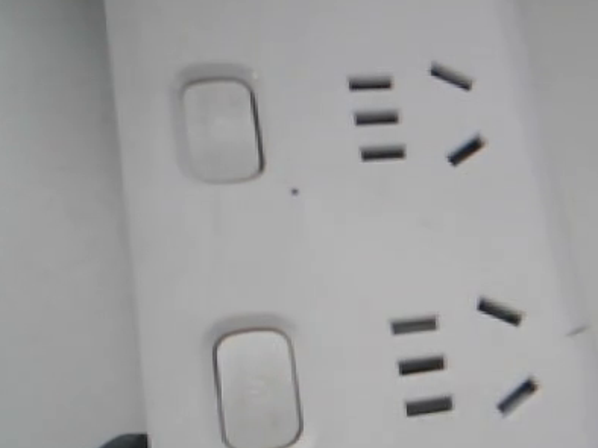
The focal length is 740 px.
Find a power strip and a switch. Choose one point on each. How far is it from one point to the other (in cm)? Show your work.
Power strip: pixel (377, 415), depth ~ 10.0 cm
Switch: pixel (255, 362), depth ~ 9.9 cm
Gap in the image plane ~ 1.8 cm
Depth gap = 10.0 - 9.9 = 0.1 cm
Straight-line distance = sqrt(gap in the image plane**2 + depth gap**2) = sqrt(1.8**2 + 0.1**2) = 1.8 cm
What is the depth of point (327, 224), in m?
0.106
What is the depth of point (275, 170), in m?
0.108
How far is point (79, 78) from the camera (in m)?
0.142
